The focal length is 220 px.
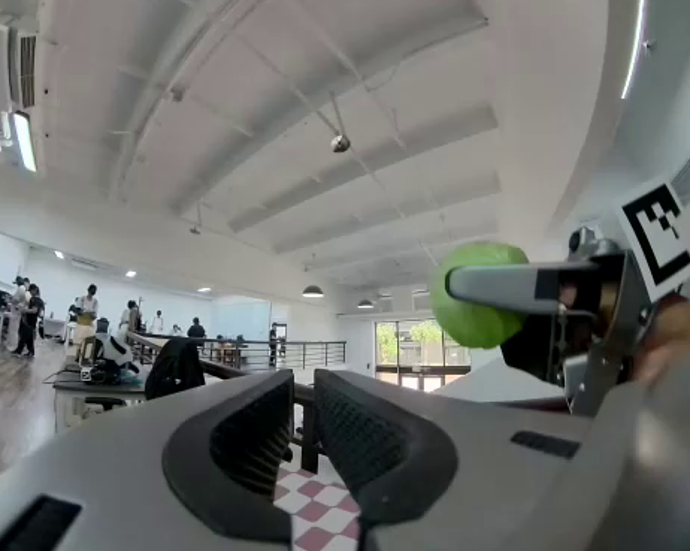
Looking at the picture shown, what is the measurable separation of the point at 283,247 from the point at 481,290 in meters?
5.763

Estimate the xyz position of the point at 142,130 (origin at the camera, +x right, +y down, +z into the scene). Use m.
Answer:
(-2.344, -1.752, 1.715)

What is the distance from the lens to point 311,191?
150.10 inches

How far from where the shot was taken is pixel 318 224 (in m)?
4.993

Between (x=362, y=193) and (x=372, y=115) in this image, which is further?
(x=362, y=193)

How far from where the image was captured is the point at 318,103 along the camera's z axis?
210.0 cm

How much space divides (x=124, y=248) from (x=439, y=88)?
18.390 feet

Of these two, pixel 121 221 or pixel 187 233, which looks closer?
pixel 121 221

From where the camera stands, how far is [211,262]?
4532 mm

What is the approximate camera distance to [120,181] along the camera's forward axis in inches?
91.32

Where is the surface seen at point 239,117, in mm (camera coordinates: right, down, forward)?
(-1223, -1957, 2194)

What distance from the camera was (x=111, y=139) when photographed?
1.744 meters

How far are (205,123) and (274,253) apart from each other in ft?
12.686

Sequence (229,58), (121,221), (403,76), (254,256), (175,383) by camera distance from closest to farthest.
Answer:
(175,383) < (229,58) < (403,76) < (121,221) < (254,256)

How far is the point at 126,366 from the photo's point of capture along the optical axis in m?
1.211

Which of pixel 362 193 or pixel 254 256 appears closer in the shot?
pixel 362 193

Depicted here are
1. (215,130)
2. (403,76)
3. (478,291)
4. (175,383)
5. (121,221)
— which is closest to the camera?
(478,291)

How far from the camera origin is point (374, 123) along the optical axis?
8.744 feet

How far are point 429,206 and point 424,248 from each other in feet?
4.205

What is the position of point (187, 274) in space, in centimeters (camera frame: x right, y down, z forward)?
(-330.8, -0.2, 405.3)

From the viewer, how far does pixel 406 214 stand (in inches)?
172.28

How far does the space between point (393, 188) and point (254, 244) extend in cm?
360.6

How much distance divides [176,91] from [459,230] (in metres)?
5.660
